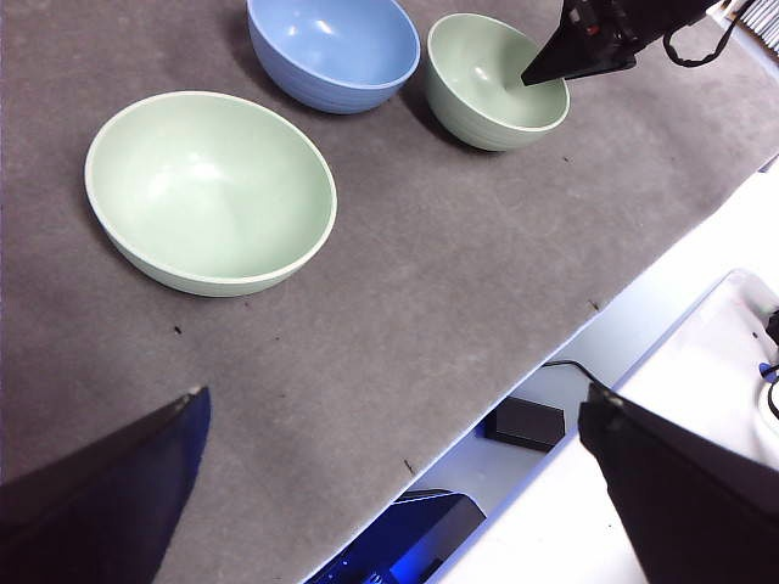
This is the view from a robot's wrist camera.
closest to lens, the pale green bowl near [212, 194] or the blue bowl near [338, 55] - the pale green bowl
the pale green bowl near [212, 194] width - 13.3 cm
